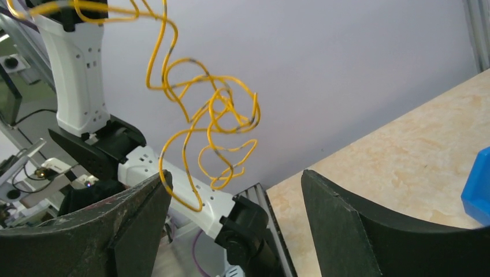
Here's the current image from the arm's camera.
* **remaining TCP advance to the blue bin @ 475,195:** 7 cm
* **the blue bin @ 475,195 sideways distance from gripper:** right 31 cm
